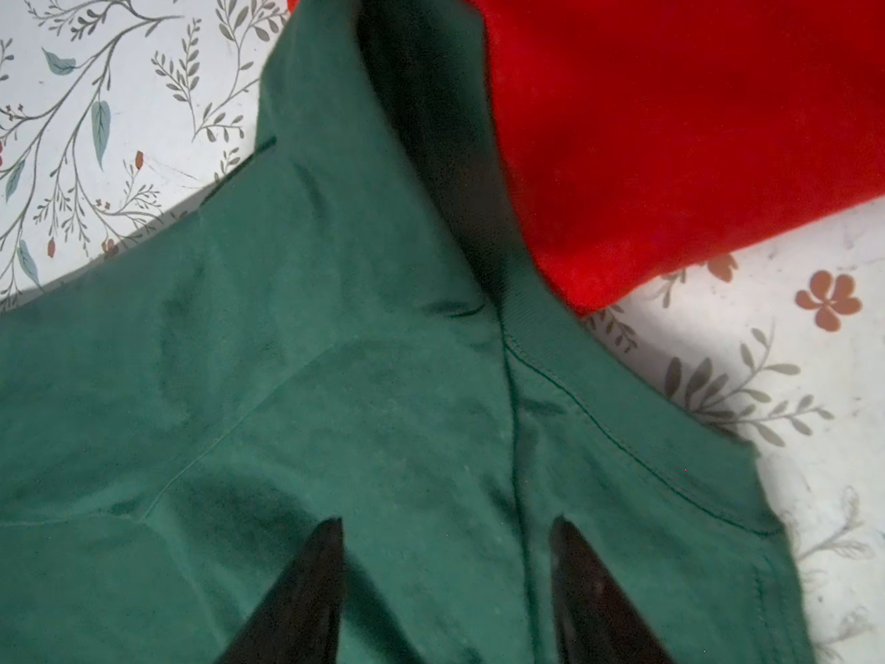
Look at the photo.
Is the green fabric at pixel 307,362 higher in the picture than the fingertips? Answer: yes
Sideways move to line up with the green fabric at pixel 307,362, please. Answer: left by 5.5 centimeters
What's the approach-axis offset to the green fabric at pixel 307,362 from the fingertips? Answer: 9.0 centimeters
